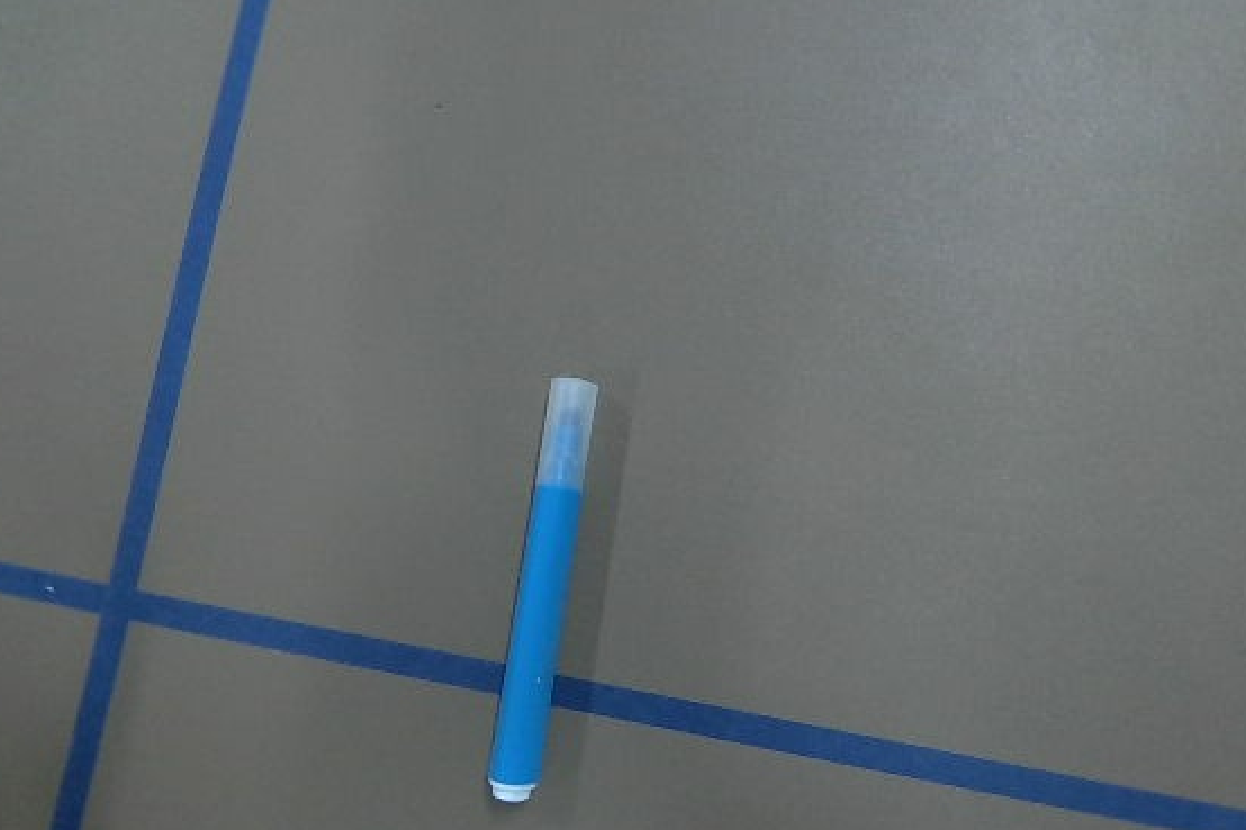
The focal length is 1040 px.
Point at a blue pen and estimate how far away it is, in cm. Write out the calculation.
Position in the image: (522, 711)
Opposite edges: (510, 802), (573, 379)
Size in pixels = sqrt((573 - 510)**2 + (802 - 379)**2) = 428 px
Physical size ~ 13.3 cm
Depth = focal length * physical size / size in pixels = 1040 * 13.3 / 428 = 32.3 cm
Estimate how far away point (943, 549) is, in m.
0.332
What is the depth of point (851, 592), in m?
0.333
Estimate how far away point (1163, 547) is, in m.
0.328
